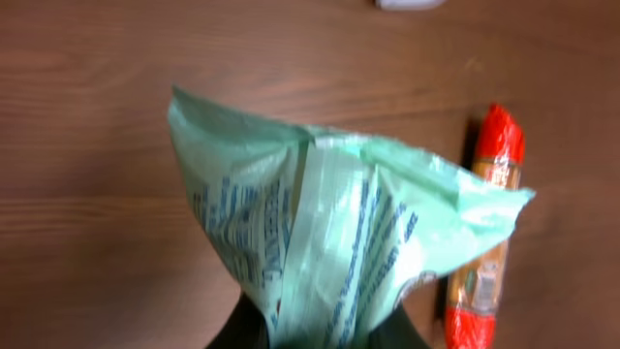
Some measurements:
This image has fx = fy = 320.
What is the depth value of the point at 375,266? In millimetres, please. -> 64mm
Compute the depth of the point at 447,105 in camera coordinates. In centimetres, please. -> 40.0cm
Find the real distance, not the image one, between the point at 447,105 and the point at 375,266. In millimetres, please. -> 387mm
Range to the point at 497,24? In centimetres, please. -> 42.5cm
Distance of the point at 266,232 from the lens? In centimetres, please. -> 6.4cm
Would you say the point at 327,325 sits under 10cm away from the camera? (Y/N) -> Y
